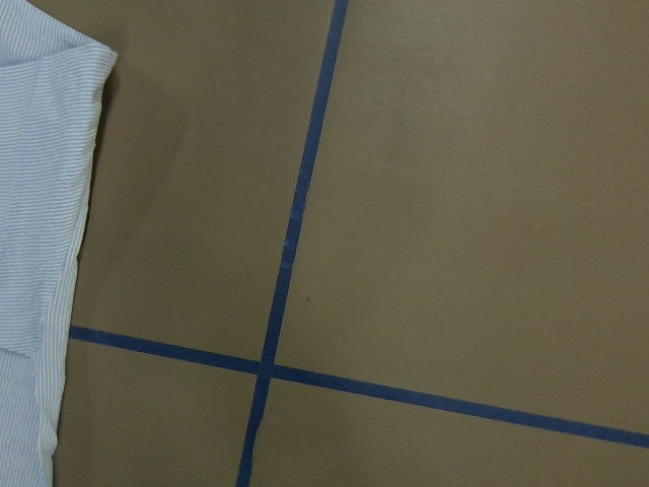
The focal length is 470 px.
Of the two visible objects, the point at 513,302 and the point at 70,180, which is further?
the point at 513,302

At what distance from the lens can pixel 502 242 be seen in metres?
0.346

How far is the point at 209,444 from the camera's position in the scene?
345mm

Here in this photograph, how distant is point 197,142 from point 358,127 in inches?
4.73

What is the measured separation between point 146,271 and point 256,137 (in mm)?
128

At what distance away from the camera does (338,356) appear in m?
0.345

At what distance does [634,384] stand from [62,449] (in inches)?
16.72

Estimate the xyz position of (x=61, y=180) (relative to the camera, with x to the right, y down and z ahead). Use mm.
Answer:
(-182, -43, 322)

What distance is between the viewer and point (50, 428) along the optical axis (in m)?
0.331

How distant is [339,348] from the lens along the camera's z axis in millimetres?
345

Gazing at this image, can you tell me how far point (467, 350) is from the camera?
1.132 feet

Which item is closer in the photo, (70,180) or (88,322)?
(70,180)

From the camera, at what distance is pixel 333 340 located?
345 millimetres

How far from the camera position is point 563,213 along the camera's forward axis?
0.346m

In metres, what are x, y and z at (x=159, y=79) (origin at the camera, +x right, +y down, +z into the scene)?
(-0.124, -0.121, 0.349)

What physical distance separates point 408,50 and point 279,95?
101 mm

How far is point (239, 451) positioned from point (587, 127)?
35.1 centimetres

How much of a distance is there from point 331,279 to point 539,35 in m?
0.239

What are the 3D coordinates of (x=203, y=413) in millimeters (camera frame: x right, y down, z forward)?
(-90, 126, 345)

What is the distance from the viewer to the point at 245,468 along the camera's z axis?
34.4 cm
